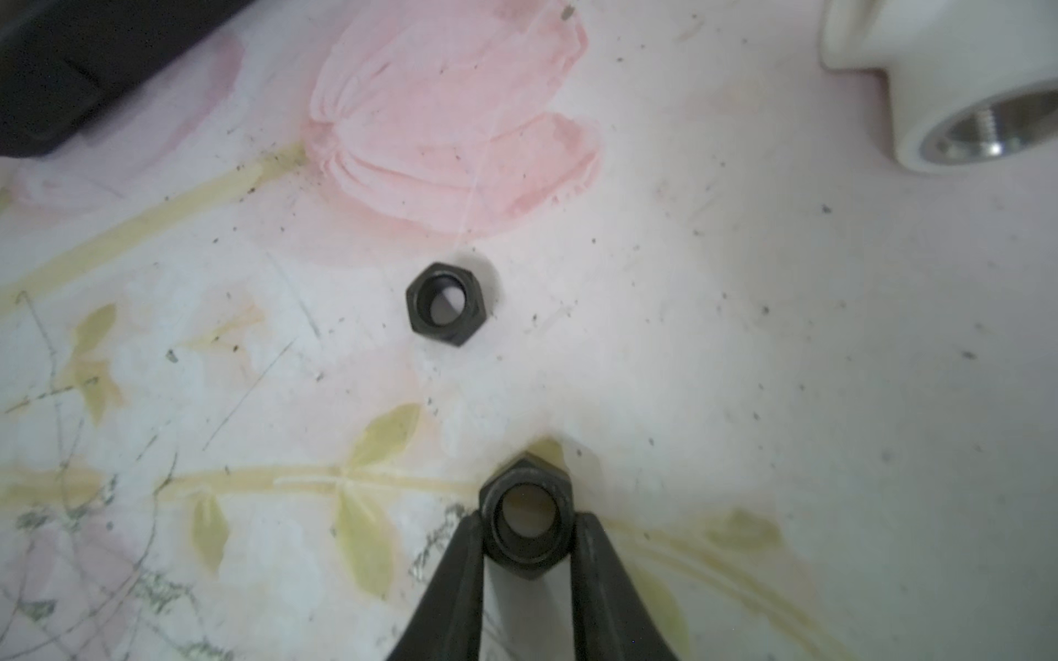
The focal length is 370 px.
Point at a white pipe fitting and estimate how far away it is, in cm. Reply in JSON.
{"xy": [956, 81], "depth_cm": 9.0}
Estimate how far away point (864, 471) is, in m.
0.097
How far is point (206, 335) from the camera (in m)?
0.125
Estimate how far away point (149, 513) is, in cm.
11.4
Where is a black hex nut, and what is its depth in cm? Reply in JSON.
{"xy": [442, 276], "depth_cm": 11.2}
